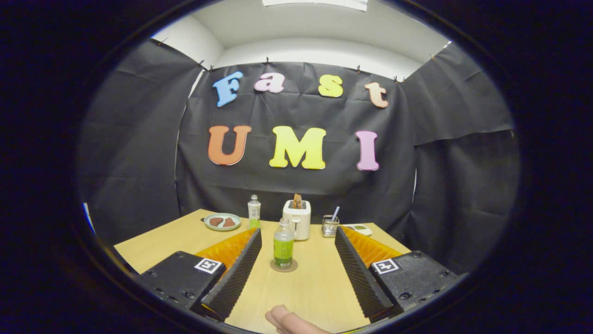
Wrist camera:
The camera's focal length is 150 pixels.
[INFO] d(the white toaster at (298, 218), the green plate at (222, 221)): 421 mm.
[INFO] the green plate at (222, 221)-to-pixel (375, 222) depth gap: 208 mm.
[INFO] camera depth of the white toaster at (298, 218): 600 mm.
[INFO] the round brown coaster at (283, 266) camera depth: 391 mm.
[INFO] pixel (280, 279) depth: 321 mm.
